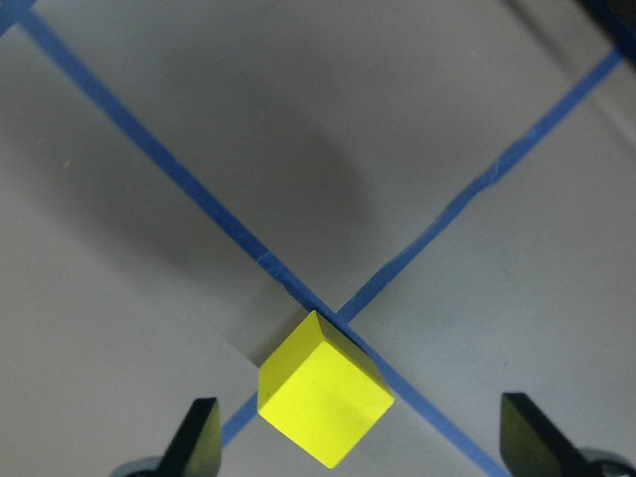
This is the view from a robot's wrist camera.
(1) gripper pushed 45 mm where it points... still short of the block at column 323, row 392?
Solution: Yes.
(2) State the lateral offset of the block at column 323, row 392 with respect to the gripper tips. In mm, please.
Solution: Left 11 mm.
